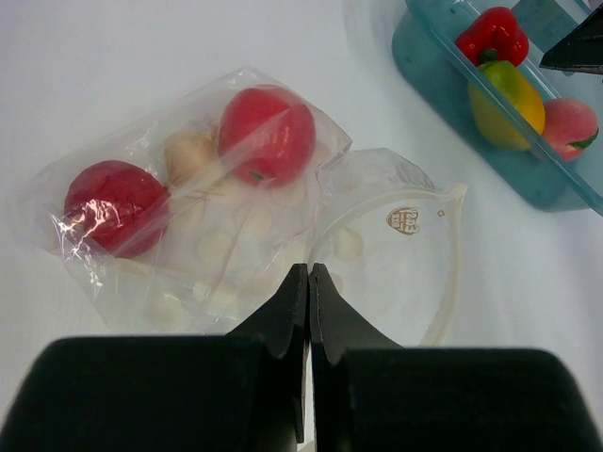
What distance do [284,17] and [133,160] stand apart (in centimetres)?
22.4

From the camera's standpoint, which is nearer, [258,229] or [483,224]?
[258,229]

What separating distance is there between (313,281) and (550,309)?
419 mm

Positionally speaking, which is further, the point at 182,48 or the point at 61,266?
the point at 182,48

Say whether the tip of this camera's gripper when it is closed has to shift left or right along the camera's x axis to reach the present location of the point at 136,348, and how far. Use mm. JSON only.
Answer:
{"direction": "left", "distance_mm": 17}

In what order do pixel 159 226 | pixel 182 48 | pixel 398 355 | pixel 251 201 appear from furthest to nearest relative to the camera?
pixel 182 48
pixel 251 201
pixel 159 226
pixel 398 355

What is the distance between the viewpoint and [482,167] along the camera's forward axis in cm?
44.0

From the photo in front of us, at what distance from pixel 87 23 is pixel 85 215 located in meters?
0.185

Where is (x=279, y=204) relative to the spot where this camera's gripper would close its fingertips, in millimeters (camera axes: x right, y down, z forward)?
(-24, -38, 164)

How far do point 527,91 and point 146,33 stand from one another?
0.389 metres

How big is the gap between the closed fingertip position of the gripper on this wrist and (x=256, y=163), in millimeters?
156

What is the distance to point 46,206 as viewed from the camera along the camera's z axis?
266 millimetres

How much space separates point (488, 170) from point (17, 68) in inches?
18.69

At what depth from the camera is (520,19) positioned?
489 millimetres

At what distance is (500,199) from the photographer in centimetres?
43.8

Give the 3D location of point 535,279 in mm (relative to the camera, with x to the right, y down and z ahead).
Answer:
(268, 61, 426)

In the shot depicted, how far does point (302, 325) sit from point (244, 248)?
217mm

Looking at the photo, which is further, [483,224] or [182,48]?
[483,224]

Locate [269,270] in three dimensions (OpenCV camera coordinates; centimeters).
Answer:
(-3.0, 3.6, 30.1)

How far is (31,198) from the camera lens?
0.264 m

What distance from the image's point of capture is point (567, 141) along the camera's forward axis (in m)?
0.417

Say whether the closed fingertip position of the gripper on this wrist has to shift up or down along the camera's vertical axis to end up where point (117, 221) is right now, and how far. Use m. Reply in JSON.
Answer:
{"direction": "up", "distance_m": 0.022}

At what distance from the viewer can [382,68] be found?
421mm

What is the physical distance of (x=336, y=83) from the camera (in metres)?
0.391

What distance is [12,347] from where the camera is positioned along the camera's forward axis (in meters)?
0.240

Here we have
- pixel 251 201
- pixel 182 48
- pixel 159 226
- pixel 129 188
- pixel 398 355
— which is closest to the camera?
pixel 398 355

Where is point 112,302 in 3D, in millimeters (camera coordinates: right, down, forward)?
(-140, 55, 265)
